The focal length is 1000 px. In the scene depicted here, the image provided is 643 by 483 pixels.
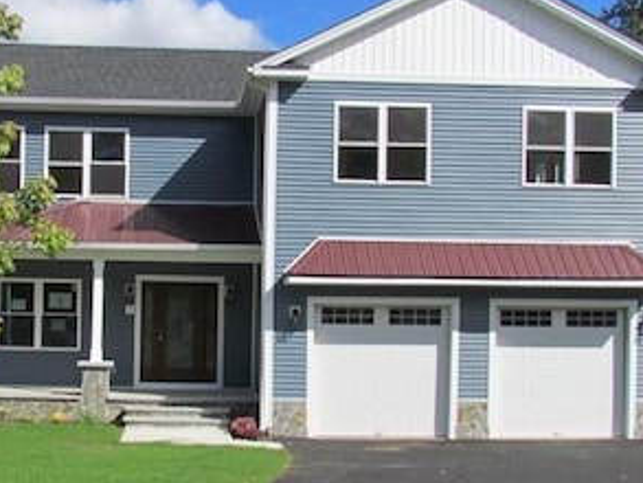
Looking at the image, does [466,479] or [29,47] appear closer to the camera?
[466,479]

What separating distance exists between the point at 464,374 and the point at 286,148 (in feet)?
15.6

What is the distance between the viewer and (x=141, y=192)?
19405 mm

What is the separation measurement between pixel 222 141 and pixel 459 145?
4923mm

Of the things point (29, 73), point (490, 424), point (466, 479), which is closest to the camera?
point (466, 479)

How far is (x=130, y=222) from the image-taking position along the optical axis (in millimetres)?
18523

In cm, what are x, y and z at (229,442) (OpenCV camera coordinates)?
(-139, 303, 1486)

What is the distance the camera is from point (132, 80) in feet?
66.3

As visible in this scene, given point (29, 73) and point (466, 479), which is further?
point (29, 73)

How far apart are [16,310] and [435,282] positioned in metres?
8.24

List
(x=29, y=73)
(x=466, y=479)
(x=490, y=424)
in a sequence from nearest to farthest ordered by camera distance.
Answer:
(x=466, y=479)
(x=490, y=424)
(x=29, y=73)

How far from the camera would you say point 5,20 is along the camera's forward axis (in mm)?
9895

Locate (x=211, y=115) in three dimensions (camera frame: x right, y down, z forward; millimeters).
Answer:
(-2170, -2466, 19658)

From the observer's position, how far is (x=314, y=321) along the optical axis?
16.5 meters

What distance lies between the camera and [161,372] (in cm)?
1899

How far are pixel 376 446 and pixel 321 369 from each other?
183cm

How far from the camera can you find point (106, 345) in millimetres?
18872

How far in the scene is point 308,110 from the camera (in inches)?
664

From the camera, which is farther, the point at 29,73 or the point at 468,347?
the point at 29,73

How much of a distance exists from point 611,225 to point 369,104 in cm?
458

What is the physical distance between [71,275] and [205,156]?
3499 mm

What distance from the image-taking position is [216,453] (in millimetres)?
13352

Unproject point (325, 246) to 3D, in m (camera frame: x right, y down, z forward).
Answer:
(0.05, 0.10, 16.63)
